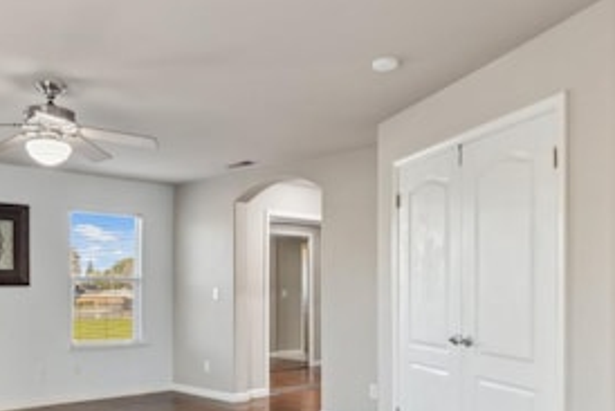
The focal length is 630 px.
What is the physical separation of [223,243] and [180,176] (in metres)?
0.93

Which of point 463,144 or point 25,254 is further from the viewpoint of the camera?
point 25,254

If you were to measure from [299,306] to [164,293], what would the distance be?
3.90 m

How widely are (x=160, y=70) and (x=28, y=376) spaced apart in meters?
4.17

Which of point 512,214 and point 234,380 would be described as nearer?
point 512,214

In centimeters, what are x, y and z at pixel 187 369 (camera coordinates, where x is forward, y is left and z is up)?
(746, 151, -203)

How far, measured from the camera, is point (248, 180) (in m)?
7.02

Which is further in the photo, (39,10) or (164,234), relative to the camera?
(164,234)

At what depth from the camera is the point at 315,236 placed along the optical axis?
10.4 meters

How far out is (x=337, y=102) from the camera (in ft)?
15.0

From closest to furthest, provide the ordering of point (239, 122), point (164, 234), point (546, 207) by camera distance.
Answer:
point (546, 207) → point (239, 122) → point (164, 234)

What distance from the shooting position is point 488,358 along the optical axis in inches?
150

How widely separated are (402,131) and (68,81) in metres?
2.40

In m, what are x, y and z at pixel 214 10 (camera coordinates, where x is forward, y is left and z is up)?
(3.02, 0.46, 0.89)

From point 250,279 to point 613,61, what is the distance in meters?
4.89

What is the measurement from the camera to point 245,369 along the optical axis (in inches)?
280

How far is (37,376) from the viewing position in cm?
630

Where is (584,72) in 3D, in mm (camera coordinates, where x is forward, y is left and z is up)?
(3275, -1248, 588)

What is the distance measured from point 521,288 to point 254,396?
4384mm

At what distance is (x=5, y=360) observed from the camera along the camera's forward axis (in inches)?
240

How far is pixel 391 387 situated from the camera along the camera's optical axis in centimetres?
498

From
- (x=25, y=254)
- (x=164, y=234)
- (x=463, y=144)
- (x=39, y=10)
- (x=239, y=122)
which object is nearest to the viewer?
(x=39, y=10)

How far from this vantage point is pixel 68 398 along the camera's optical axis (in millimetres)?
6534
